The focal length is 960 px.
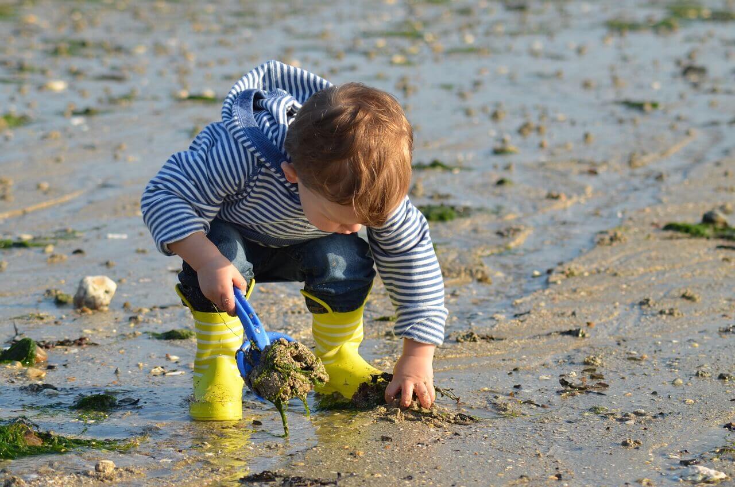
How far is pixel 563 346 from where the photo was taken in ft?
13.6

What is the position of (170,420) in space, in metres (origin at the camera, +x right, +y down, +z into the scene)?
(-0.69, 0.62, 3.37)

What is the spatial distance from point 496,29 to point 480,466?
546 inches

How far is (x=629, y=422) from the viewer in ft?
10.9

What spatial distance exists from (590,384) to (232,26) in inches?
479

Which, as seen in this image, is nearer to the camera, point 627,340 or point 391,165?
point 391,165

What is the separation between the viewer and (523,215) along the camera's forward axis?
6.22m

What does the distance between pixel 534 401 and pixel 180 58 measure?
30.9 ft

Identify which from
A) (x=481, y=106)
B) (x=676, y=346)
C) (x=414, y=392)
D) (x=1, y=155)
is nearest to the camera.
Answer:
(x=414, y=392)

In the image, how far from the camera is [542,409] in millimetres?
3475

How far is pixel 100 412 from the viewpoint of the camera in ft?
11.2

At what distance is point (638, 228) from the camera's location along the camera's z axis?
5.91 meters

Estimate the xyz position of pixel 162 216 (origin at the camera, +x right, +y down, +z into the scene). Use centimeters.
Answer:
(-71, -9, 333)

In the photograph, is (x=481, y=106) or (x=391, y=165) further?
(x=481, y=106)

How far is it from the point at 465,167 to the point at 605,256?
2.17m

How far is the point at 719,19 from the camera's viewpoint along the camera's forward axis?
1714cm

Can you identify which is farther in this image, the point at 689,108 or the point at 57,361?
the point at 689,108

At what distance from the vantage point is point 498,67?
1220 cm

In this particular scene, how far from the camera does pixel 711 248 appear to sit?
5.51 m

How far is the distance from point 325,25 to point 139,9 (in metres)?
3.32

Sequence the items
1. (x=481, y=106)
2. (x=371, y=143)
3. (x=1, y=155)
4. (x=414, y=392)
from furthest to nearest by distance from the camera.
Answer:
(x=481, y=106)
(x=1, y=155)
(x=414, y=392)
(x=371, y=143)

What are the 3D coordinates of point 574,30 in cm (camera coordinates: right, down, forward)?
(348, -358, 1617)

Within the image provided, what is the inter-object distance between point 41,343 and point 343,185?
1839mm
